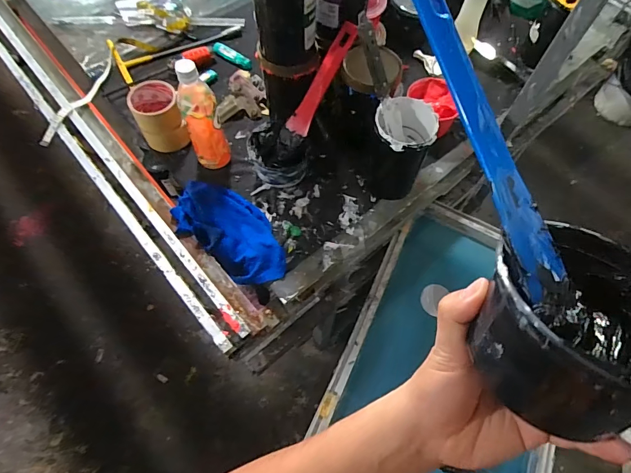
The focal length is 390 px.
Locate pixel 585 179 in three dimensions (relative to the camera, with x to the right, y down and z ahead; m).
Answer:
(1.295, -0.271, 1.823)

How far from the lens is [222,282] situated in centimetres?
68.0

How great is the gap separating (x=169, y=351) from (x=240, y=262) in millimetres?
973

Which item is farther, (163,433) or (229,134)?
(163,433)

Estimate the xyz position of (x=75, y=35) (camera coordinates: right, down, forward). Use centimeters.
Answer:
(-53.7, -45.1, 91.7)

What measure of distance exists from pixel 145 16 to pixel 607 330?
113.6cm

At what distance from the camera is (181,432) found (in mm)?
1339

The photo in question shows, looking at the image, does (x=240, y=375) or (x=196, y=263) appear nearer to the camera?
(x=196, y=263)

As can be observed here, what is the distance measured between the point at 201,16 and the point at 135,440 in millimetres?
1338

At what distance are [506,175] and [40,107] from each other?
91.6 cm

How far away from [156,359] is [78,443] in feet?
1.14

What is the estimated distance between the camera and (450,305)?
24.5cm

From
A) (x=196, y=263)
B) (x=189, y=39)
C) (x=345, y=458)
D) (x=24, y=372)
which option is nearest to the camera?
(x=345, y=458)

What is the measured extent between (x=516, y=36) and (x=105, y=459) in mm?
1771

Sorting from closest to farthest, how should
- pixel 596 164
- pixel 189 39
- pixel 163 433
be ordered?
pixel 189 39 → pixel 163 433 → pixel 596 164

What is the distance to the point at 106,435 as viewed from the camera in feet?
4.50

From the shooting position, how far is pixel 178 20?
95.4 cm

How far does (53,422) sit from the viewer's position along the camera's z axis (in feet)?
4.87

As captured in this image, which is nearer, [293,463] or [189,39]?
[293,463]

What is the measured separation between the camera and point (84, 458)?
1.35m

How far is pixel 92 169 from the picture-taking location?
2.512 feet

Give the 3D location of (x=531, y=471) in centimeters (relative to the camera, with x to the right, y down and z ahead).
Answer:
(37.5, 40.8, 66.4)

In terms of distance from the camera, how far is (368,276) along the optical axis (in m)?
0.80
